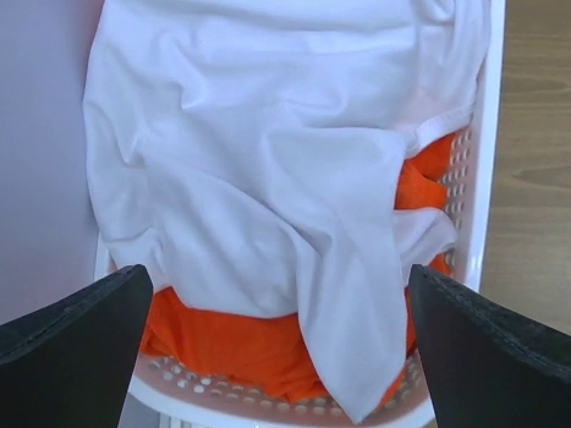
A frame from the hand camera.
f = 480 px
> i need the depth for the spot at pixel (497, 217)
14.3 in
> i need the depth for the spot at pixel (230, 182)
10.4 in
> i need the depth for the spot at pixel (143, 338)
12.3 in
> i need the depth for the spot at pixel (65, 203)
10.7 in
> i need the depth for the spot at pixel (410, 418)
10.9 in
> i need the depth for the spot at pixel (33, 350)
3.4 in
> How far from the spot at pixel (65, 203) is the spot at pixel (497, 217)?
11.9 in
